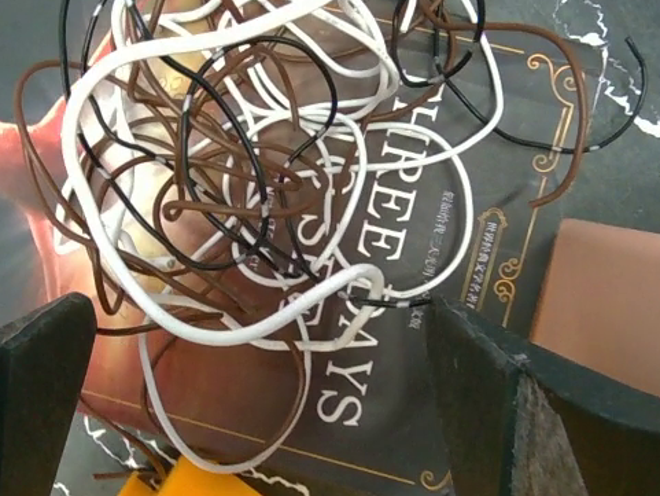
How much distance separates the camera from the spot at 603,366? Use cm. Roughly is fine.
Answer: 14
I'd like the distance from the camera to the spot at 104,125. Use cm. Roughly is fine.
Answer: 18
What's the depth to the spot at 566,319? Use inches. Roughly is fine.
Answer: 6
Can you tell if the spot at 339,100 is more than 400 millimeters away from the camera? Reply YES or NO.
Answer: NO
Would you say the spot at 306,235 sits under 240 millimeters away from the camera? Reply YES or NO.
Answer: YES
